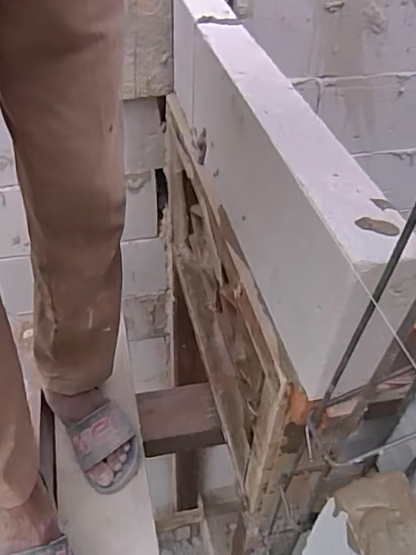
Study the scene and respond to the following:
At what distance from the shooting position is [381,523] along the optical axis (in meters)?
0.463

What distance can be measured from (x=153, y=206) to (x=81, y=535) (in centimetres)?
79.5

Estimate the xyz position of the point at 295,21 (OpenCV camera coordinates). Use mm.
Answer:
(183, -533, 1099)

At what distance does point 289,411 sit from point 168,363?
1.191 metres

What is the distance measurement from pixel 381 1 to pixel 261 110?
682 millimetres

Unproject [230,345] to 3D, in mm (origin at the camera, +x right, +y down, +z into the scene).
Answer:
(42, 130, 970)

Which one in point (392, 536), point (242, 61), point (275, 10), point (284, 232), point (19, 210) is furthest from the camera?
point (19, 210)

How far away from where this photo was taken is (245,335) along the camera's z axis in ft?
2.745

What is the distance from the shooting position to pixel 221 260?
2.556ft

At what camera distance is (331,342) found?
490 mm

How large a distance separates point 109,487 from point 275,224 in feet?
1.879

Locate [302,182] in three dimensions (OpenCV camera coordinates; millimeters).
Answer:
(90, -90, 496)

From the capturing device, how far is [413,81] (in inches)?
49.38

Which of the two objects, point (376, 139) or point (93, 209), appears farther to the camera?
point (376, 139)

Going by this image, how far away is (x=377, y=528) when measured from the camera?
0.460 metres

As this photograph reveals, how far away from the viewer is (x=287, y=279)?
55.6cm

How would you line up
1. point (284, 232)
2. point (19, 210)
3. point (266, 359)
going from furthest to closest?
1. point (19, 210)
2. point (266, 359)
3. point (284, 232)

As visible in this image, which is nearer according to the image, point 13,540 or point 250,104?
point 250,104

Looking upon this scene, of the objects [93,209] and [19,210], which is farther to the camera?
[19,210]

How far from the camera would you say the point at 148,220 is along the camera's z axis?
53.91 inches

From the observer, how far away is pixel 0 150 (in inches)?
44.06

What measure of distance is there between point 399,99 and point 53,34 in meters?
1.001

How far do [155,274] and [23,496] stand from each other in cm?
83.8
